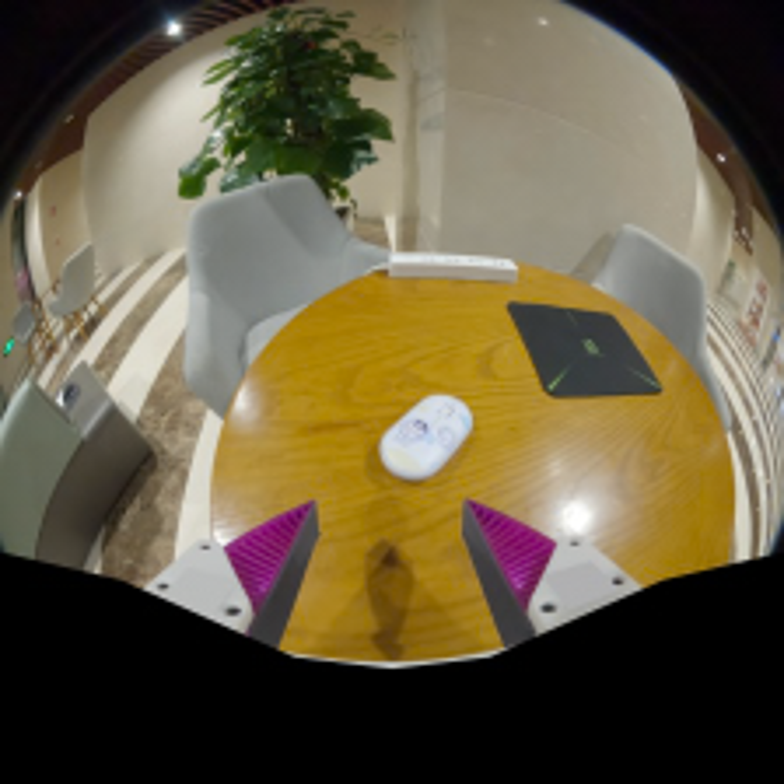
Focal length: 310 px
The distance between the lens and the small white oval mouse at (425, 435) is 271 millimetres.
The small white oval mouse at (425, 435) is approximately 51 millimetres in width.
